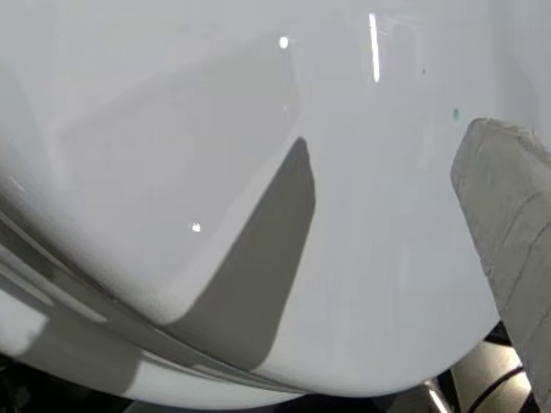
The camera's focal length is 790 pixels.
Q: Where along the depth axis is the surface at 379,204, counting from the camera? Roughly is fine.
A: 20 cm
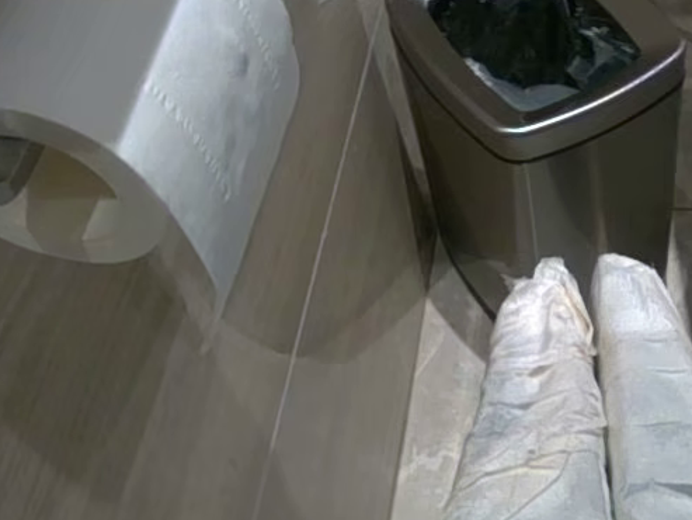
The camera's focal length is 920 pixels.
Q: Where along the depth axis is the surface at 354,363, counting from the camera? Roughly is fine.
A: 69 cm
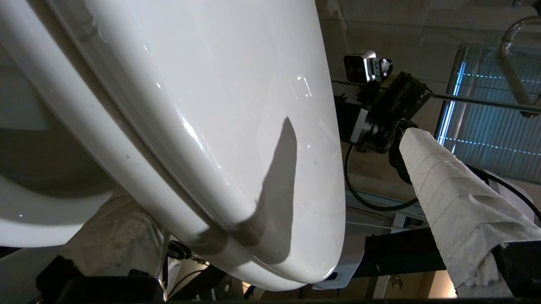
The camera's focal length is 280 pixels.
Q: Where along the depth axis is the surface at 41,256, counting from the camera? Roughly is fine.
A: 40 cm
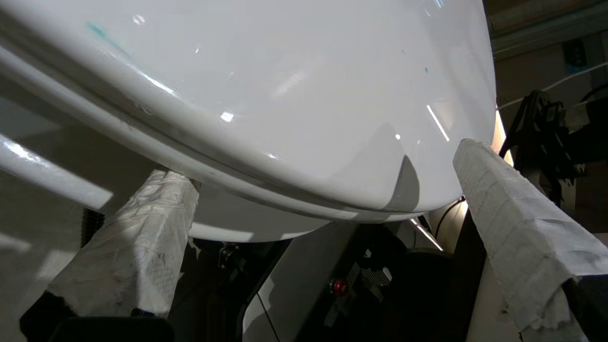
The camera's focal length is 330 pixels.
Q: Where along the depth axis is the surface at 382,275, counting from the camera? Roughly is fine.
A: 64 cm
